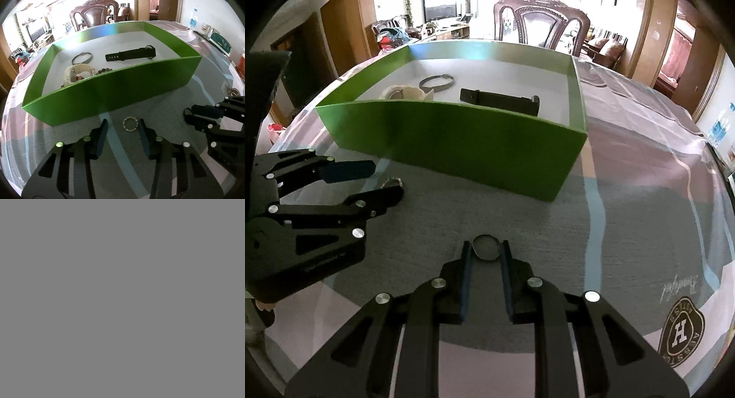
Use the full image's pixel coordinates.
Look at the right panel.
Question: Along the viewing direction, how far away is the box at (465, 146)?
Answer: approx. 12.6 cm

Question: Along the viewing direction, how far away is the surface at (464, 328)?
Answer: approx. 10.1 cm

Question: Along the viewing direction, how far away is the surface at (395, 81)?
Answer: approx. 24.7 cm

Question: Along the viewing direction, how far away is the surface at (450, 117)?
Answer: approx. 10.8 cm

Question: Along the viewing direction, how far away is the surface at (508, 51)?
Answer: approx. 20.9 cm

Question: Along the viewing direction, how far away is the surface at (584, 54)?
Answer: approx. 173.8 cm

